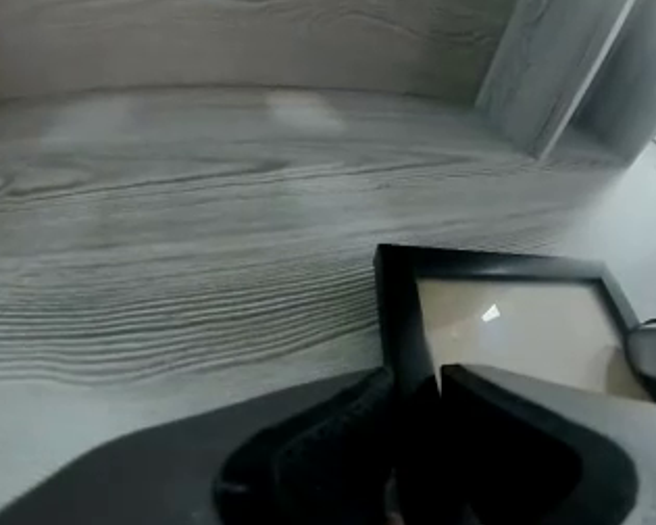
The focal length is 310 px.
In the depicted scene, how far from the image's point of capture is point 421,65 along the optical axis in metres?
0.286

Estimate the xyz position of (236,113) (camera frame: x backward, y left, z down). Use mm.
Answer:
(-241, 78, -117)

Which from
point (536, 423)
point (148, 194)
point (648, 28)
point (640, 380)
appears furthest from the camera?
point (648, 28)

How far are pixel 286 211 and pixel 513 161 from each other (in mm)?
223

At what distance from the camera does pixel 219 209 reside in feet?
0.575

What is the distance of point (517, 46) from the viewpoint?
24.9cm

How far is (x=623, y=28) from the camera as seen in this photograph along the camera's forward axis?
0.832 feet

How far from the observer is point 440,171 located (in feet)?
0.736

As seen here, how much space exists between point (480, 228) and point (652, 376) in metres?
0.134

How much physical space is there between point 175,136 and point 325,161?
0.109 m

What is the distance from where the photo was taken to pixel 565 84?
209mm

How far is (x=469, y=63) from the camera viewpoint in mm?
289

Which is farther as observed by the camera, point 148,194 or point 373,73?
point 373,73

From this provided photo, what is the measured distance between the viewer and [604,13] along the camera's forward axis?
0.147 m

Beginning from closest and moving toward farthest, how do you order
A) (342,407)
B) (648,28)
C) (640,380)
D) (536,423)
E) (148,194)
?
(536,423), (342,407), (640,380), (148,194), (648,28)

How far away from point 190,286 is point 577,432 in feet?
0.492

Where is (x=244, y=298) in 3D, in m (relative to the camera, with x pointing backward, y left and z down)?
(-0.145, 0.037, 0.016)

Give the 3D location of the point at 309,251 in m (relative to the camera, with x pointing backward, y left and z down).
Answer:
(-0.165, 0.010, -0.006)

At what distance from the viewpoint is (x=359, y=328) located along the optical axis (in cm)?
14.1

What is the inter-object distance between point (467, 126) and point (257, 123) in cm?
21.2

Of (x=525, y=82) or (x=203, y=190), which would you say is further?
(x=525, y=82)

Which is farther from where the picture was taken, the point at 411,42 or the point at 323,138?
the point at 411,42

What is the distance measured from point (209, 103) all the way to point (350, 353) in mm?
231
